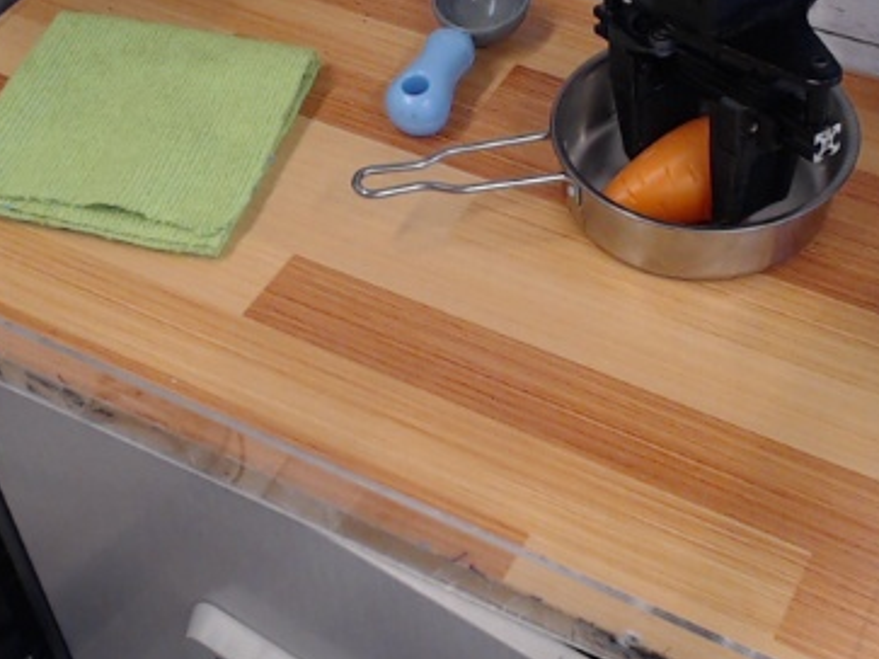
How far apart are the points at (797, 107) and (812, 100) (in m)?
0.01
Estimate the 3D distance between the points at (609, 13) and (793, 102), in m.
0.08
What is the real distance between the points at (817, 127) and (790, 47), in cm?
2.4
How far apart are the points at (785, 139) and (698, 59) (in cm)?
4.2
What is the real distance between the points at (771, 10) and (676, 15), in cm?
2.8
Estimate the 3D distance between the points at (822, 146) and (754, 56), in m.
0.03
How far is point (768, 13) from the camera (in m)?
0.44
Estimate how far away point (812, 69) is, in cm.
41.5
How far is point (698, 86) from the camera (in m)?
0.46
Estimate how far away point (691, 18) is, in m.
0.43
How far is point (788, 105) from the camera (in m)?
0.43
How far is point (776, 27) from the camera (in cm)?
43.3
